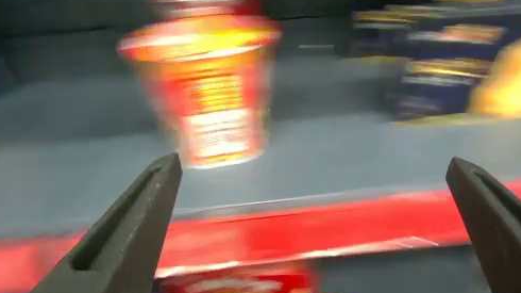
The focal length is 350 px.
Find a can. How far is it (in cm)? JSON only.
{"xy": [200, 58], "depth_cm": 25.1}
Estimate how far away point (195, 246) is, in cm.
27.6
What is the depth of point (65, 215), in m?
0.280
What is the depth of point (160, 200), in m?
0.106
